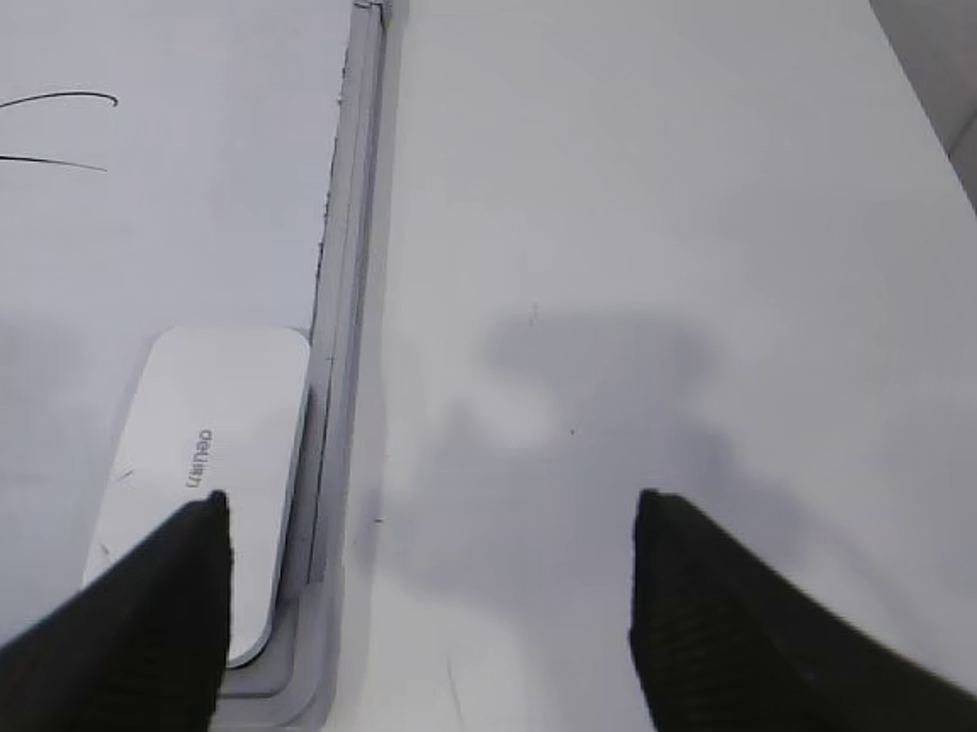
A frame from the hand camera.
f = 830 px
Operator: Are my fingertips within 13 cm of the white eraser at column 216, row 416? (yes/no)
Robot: no
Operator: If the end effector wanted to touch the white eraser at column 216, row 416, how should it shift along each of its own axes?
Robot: left: 7.4 cm; down: 6.6 cm; forward: 17.3 cm
